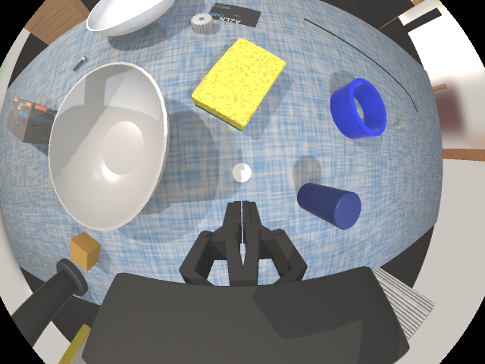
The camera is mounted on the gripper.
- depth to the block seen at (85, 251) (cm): 15.3
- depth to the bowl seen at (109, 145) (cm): 17.7
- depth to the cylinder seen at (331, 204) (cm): 14.9
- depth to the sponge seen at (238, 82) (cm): 16.9
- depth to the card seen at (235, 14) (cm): 18.1
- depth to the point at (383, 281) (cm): 112.5
